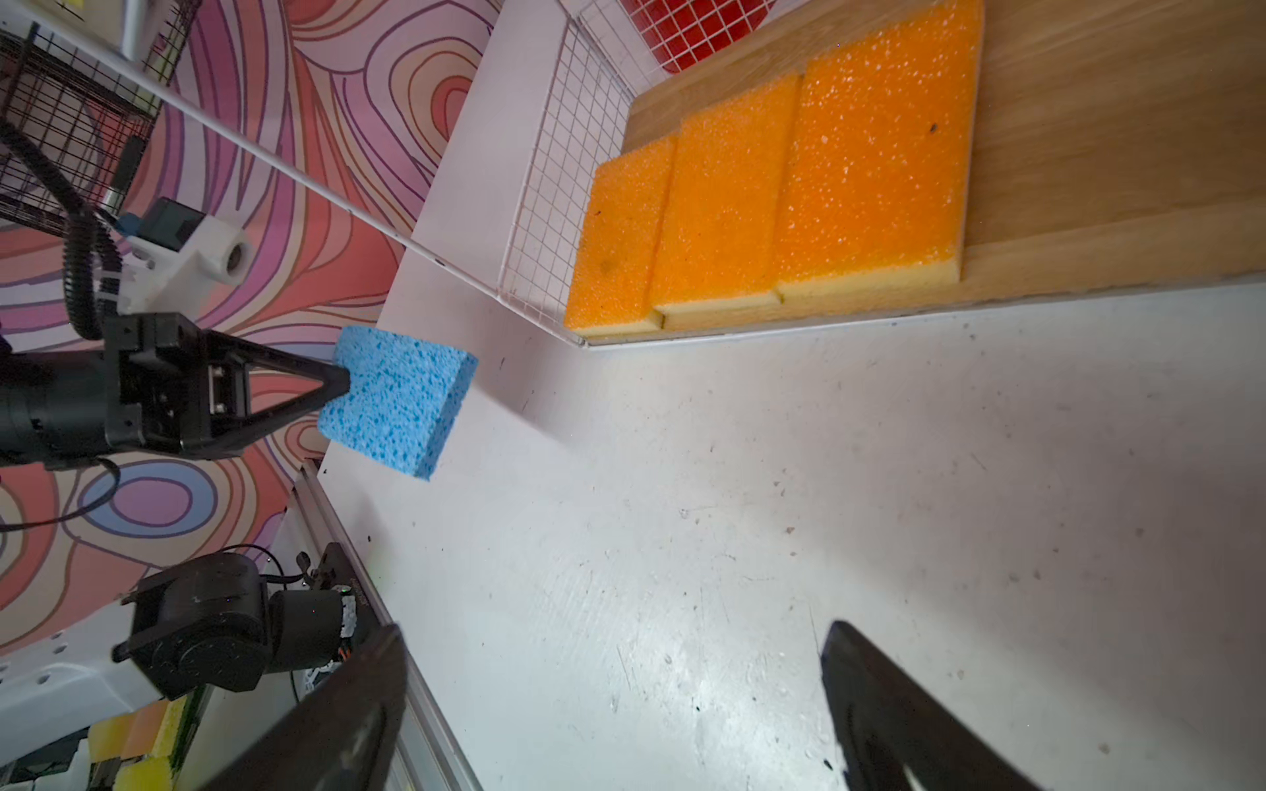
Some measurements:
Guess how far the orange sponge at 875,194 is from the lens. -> approximately 18.3 cm
